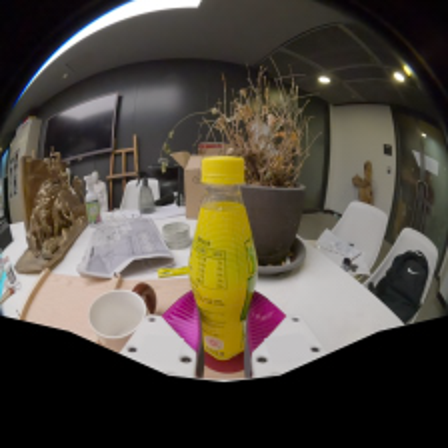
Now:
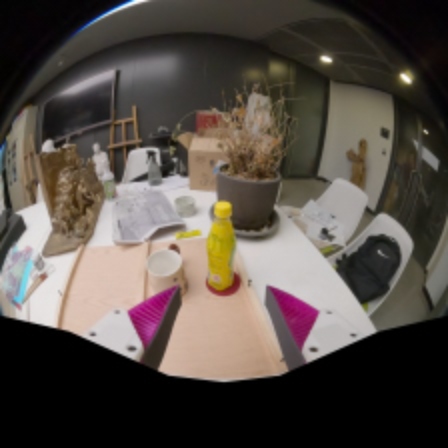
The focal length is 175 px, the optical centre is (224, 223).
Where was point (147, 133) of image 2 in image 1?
[146, 164]
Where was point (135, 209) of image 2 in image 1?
[115, 236]
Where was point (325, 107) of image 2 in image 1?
[326, 134]
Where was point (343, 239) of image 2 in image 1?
[366, 267]
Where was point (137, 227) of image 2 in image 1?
[111, 257]
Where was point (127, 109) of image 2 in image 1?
[127, 138]
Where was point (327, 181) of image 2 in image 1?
[334, 212]
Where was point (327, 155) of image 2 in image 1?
[332, 185]
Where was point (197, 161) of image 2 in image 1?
[194, 181]
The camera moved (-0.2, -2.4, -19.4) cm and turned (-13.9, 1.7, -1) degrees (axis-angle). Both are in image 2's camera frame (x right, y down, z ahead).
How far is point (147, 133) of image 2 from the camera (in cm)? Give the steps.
In image 1: (146, 164)
Lens distortion: too large to triangulate
Depth by eye ≈ 201.1 cm
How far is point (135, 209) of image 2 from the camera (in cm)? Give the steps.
In image 1: (115, 236)
Lens distortion: too large to triangulate
Depth by eye ≈ 71.3 cm
